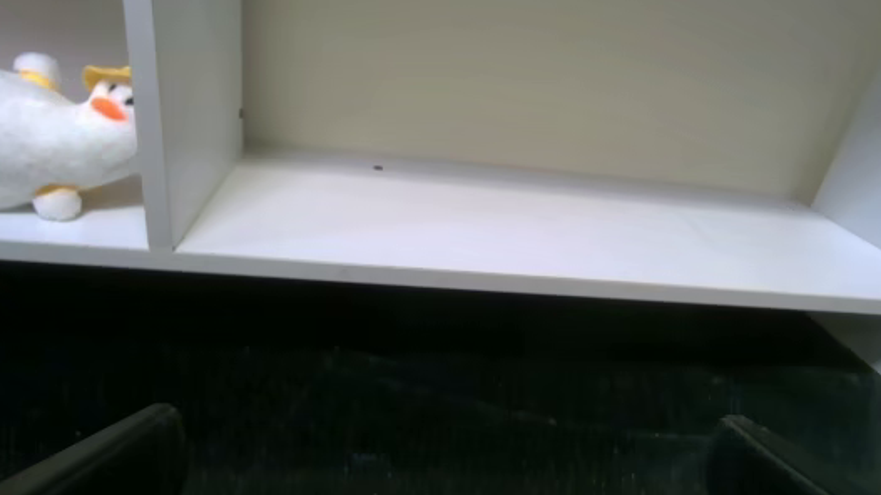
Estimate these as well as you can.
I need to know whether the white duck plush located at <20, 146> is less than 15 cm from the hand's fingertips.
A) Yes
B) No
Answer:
B
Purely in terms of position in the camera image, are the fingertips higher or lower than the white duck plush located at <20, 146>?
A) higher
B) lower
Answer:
B
